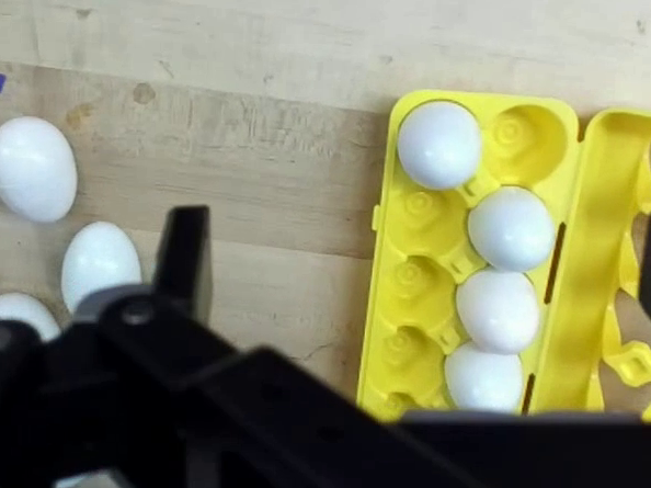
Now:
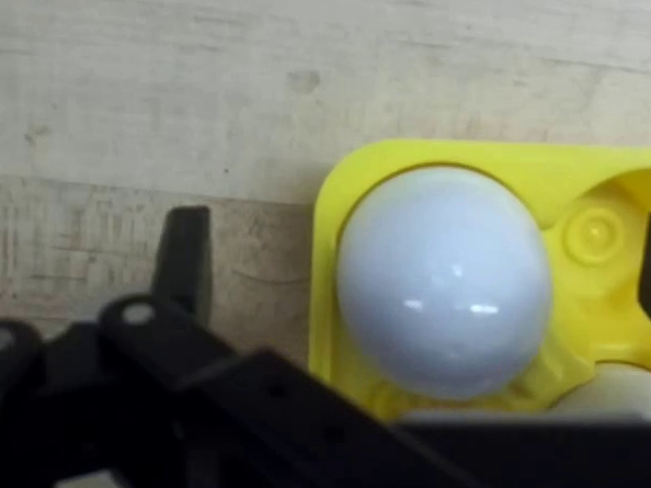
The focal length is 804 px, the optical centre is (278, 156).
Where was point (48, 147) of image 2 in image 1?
[273, 84]
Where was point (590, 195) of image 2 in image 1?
[504, 114]
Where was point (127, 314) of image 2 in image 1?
on the gripper
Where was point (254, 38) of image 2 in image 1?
[366, 40]
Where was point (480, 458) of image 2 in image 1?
on the gripper
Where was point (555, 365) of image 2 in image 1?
[484, 183]
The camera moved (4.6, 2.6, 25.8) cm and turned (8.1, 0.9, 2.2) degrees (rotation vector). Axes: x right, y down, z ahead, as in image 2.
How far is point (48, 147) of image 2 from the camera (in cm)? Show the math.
Match in image 1: (273, 84)
Lens distortion: small
Without the rotation = (273, 84) rotated by (-8.1, -0.9, -2.2) degrees = (260, 198)
Disparity in x = 260 - 48 = 212 px
Pixels from centre = 260 - 278 = -18 px
Depth = (focal length * move right - pixels from centre * move ahead) / disparity = (804 * 4.6 - (-18) * 25.8) / 212 = (3698.4 - (-464.4)) / 212 = 4162.8 / 212 = 19.6 cm
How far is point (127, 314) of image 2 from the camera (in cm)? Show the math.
Match in image 1: it moves with the camera, so can't triangulate
Estimated depth: about 11.3 cm
